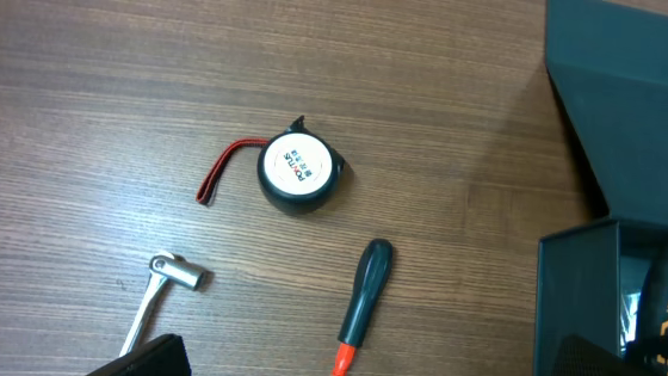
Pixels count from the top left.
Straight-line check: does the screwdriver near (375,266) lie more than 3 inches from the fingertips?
Yes
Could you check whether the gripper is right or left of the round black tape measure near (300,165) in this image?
Right
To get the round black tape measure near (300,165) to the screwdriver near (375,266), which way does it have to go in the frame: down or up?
Down
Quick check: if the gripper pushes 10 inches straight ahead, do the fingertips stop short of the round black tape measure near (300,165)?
No
